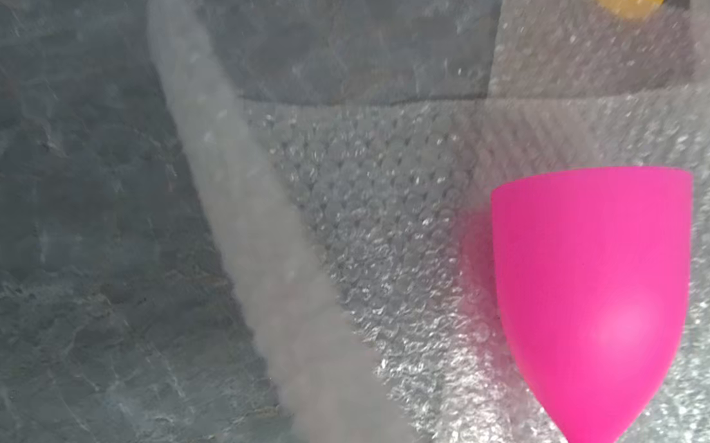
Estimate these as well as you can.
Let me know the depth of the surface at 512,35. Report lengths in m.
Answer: 0.24 m
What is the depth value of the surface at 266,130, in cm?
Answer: 21 cm
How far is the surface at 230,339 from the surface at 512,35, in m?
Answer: 0.21 m
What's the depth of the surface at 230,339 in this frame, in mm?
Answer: 194 mm
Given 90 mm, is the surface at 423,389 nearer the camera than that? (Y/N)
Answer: N
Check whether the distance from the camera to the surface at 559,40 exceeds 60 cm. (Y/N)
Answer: N
